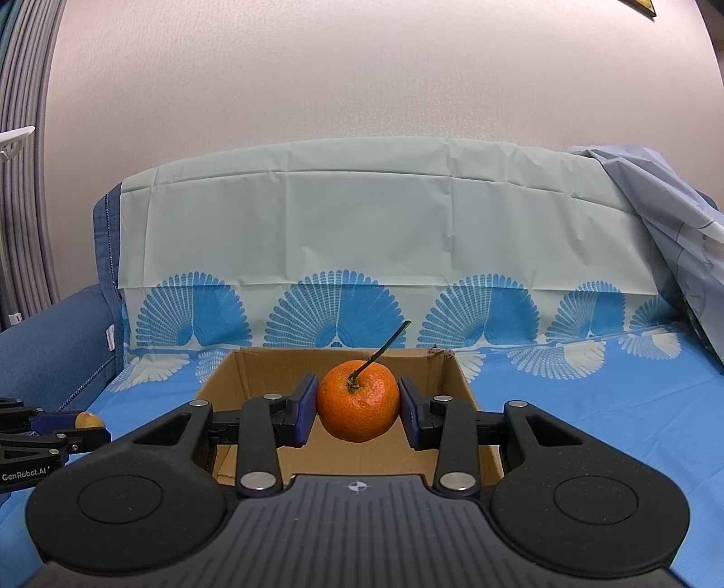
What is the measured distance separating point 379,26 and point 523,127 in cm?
46.4

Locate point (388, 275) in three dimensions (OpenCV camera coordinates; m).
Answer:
(0.055, -0.054, 0.648)

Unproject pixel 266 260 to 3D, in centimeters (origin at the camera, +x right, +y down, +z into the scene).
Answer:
(-18.0, -8.5, 63.3)

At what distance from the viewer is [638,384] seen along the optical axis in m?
0.466

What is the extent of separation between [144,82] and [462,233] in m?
0.949

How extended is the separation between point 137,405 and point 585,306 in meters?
0.957

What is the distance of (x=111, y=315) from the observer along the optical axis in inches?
23.47

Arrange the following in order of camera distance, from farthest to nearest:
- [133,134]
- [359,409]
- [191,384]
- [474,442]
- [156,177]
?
[133,134], [156,177], [191,384], [359,409], [474,442]

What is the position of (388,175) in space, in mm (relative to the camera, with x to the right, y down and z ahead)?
(57, -251, 626)

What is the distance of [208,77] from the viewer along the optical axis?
2.194ft

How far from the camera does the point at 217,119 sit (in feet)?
2.315

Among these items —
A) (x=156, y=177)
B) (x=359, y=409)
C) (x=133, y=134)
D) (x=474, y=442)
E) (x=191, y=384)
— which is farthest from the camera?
(x=133, y=134)

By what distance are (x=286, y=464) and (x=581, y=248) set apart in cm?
73.7

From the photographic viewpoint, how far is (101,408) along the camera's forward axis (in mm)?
470

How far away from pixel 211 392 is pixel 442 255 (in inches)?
19.36

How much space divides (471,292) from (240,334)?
473 millimetres

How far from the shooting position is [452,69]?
0.691 meters

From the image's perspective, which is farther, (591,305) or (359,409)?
(591,305)

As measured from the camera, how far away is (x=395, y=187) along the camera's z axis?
62.9 cm

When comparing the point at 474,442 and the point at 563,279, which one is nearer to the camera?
the point at 474,442

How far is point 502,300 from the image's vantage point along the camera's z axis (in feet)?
2.144

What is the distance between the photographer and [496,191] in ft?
2.084

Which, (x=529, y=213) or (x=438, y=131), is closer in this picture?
(x=529, y=213)
